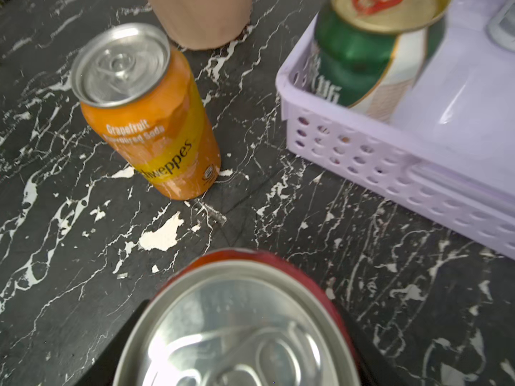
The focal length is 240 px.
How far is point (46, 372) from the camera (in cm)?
17.7
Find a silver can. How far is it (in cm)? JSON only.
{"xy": [236, 327], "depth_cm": 6.8}
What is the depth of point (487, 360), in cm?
15.0
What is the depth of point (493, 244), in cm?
16.4
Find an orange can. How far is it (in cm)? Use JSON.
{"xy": [133, 85], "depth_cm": 12.1}
